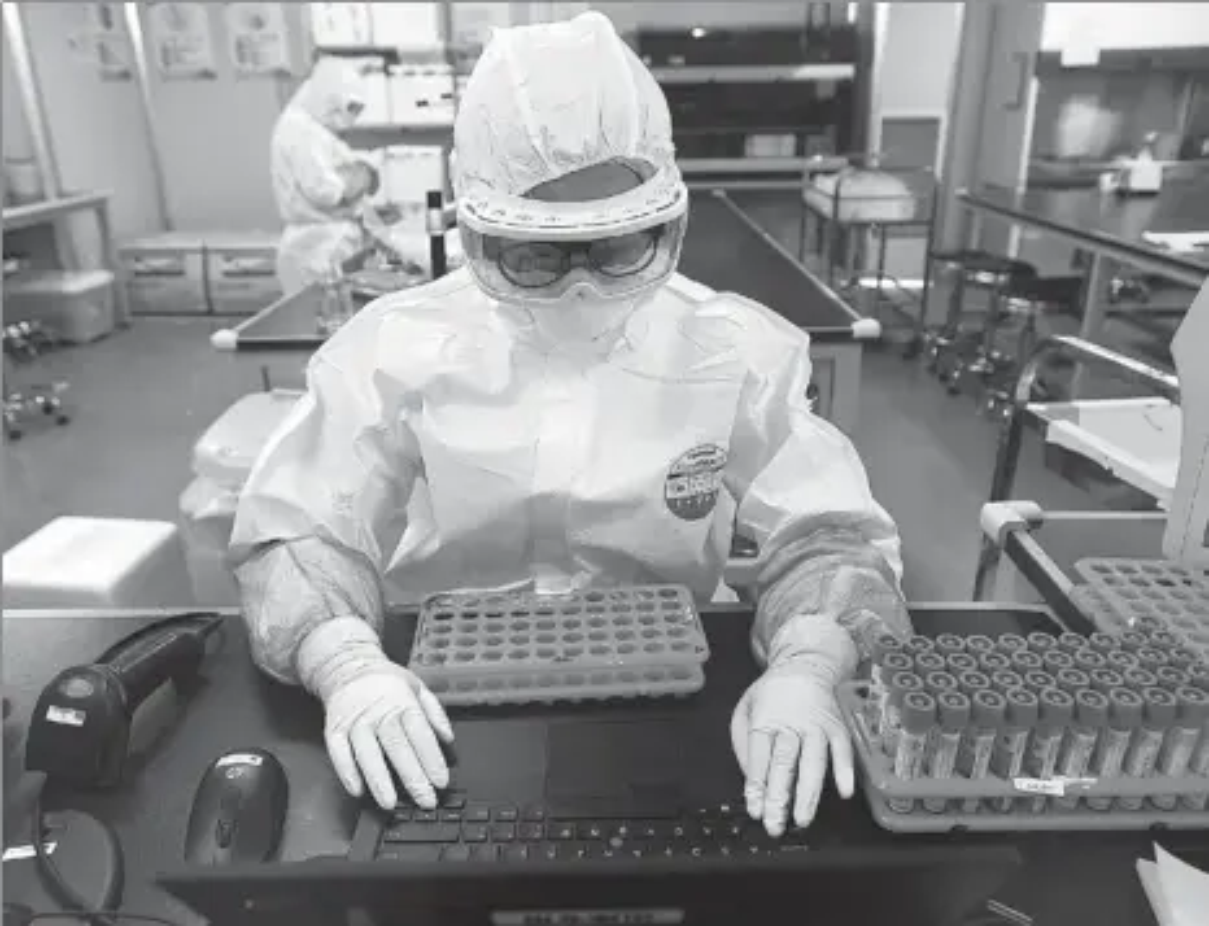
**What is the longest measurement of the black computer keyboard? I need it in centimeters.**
27.9

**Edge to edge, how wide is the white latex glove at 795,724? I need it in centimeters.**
8.4

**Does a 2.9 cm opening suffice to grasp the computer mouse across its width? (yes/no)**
no

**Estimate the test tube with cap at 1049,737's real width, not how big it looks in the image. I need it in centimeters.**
1.8

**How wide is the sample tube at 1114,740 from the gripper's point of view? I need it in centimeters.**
1.8

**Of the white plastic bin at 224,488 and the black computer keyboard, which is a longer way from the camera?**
white plastic bin

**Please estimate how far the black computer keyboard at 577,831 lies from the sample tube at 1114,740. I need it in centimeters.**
36.4

